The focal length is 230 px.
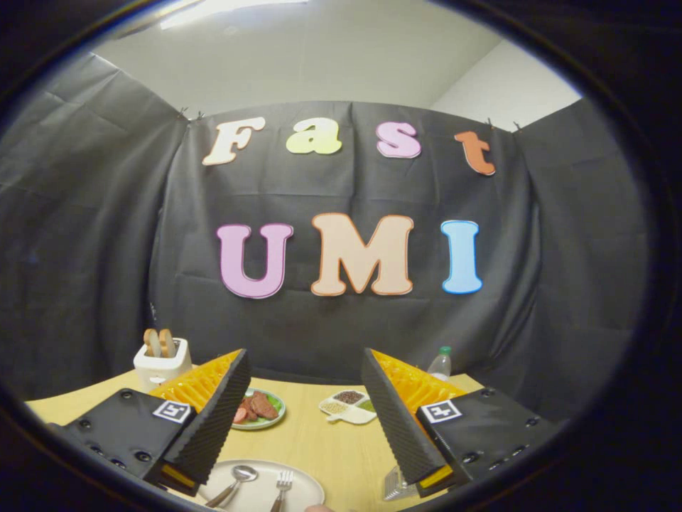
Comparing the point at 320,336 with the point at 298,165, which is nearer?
the point at 320,336

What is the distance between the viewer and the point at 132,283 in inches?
27.24

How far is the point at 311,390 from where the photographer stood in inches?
23.75

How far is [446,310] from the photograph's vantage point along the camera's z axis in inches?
30.39

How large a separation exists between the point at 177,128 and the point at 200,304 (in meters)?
1.123

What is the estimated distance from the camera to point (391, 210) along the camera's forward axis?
83.3 centimetres

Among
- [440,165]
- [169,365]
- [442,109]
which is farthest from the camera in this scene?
[442,109]

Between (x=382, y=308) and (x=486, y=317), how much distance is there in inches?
17.18

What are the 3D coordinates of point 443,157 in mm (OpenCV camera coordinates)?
(462, -492, 867)

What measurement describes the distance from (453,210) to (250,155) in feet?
2.898

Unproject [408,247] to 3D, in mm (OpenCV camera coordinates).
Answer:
(241, -37, 809)

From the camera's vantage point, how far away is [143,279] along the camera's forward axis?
0.746m

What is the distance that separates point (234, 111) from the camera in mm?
933

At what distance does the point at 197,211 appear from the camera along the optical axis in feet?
2.722

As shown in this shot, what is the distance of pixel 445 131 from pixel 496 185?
0.374 metres

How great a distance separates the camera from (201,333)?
2.497ft

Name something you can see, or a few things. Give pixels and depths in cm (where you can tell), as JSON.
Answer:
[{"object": "table", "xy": [308, 441]}, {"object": "bottle", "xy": [440, 363], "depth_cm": 47.7}, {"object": "plate", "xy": [301, 494]}, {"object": "wire holder", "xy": [394, 484]}, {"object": "spoon", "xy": [239, 476]}]

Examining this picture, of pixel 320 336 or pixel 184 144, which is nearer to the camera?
pixel 320 336
